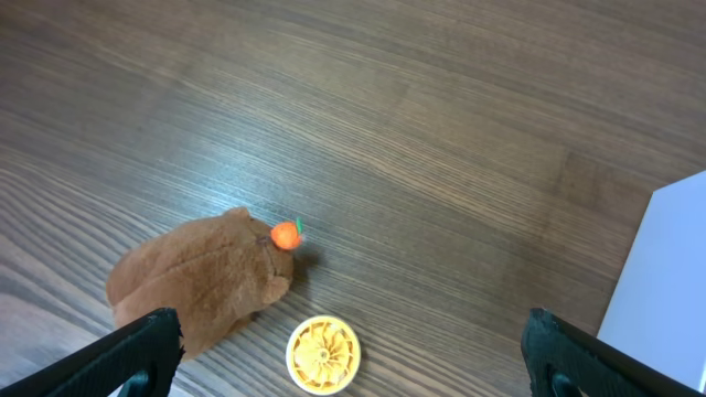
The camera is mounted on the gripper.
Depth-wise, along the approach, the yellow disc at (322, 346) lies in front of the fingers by 105 mm.
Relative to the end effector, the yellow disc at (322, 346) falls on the left.
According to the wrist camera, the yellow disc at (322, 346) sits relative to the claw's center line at 127 mm down.
